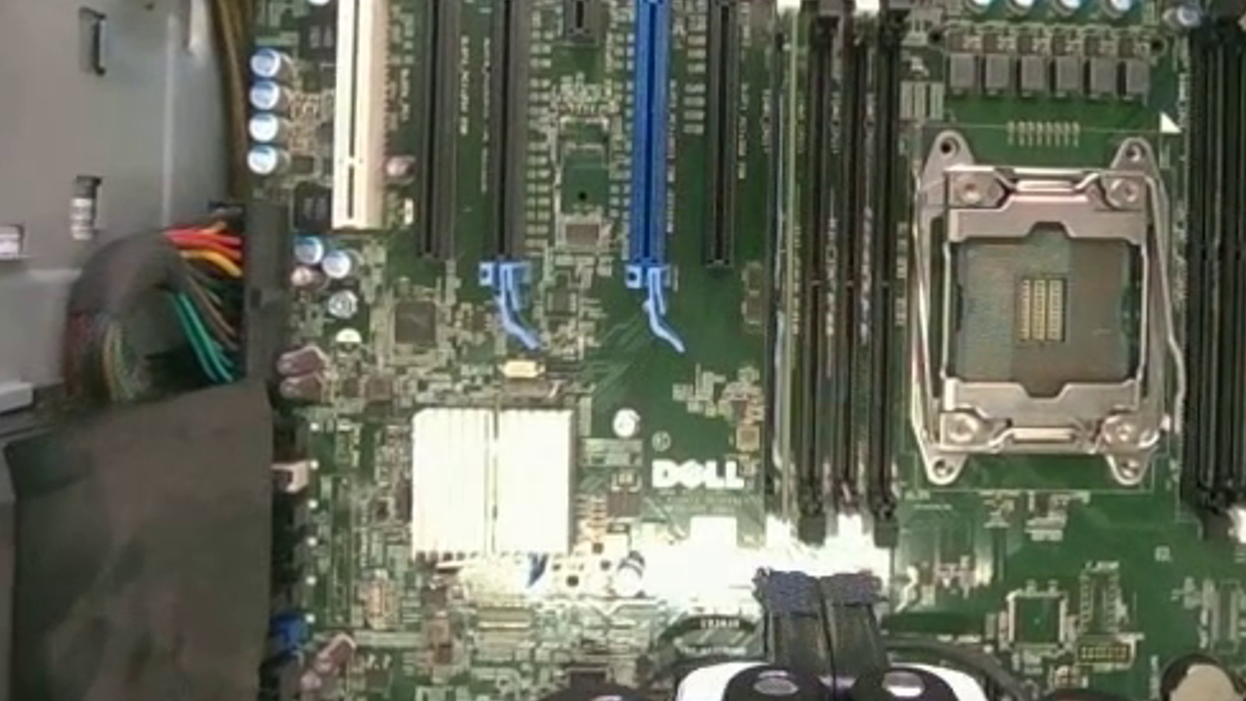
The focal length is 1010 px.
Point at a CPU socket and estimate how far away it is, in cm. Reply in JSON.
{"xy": [1038, 271], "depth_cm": 29.7}
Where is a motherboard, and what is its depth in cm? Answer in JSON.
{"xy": [737, 174], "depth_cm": 29.6}
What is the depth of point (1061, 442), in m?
0.294
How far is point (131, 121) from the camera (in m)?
0.247
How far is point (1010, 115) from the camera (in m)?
0.300
